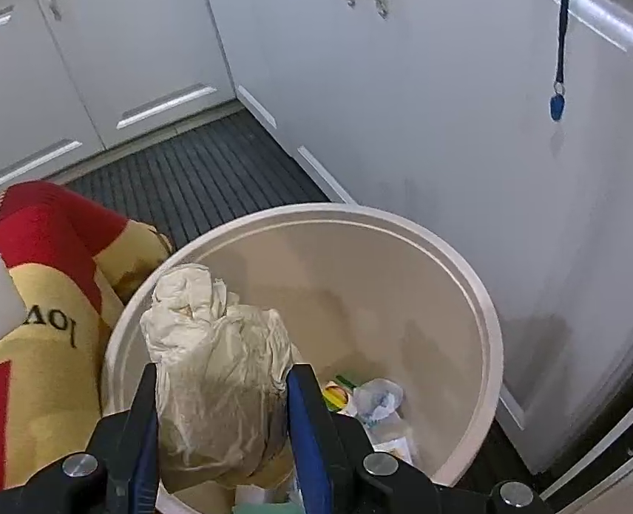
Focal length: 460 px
What is the distance between the camera and point <499, 86>? No need to be exact.
36 cm
Between point <309, 52> and point <406, 308>, what's the distance? No need to be exact.
52 cm
Of the two, the crumpled beige paper wad at <219, 375> and point <136, 56>, which one is farther back?
point <136, 56>
Camera-to-point <406, 308> range? No need to be exact.
38 cm
How far does point <273, 148> lie from the point of view of this shot? No need to be exact.
125 cm
